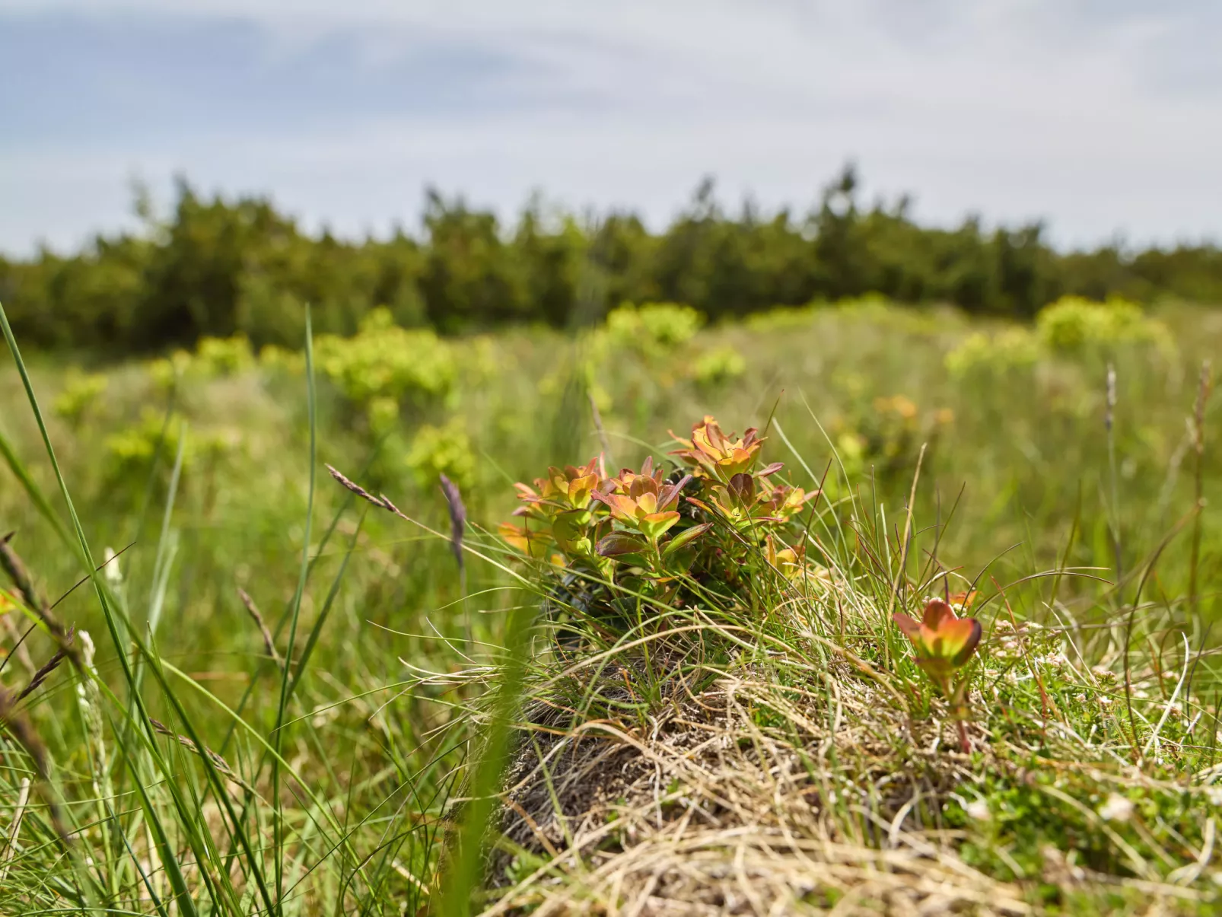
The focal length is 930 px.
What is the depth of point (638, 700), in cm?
44.4
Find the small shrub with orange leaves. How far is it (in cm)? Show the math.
Pixel: (663, 530)
Opposite edges: (510, 544), (816, 495)
Size in pixels = √((816 − 510)² + (544 − 495)²) = 310 px
Actual size ≈ 16.3 cm
Depth = focal length × actual size / size in pixels = 930 × 16.3 / 310 = 48.9 cm
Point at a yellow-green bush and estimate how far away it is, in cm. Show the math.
Pixel: (386, 361)
Opposite edges: (316, 355), (455, 368)
Size in pixels = √((455 − 316)² + (368 − 355)²) = 140 px
Actual size ≈ 31.2 cm
Depth = focal length × actual size / size in pixels = 930 × 31.2 / 140 = 207.3 cm
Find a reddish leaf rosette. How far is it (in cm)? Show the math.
Pixel: (941, 638)
Opposite edges: (896, 612), (965, 663)
Size in pixels = √((965 − 896)² + (663 − 612)²) = 86 px
Actual size ≈ 3.5 cm
Depth = focal length × actual size / size in pixels = 930 × 3.5 / 86 = 37.8 cm
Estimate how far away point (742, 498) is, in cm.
47.8
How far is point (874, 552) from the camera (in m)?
0.50
